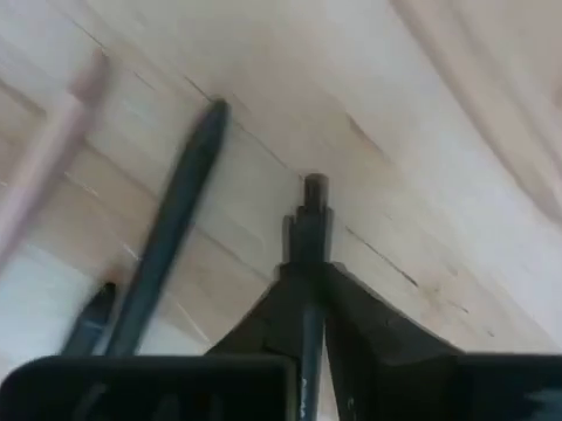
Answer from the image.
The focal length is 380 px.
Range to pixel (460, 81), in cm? It's roughly 10.6cm from the lens.
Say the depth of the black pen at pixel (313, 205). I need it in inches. It's 4.5in away.
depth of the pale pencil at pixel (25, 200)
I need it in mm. I'd say 102mm.
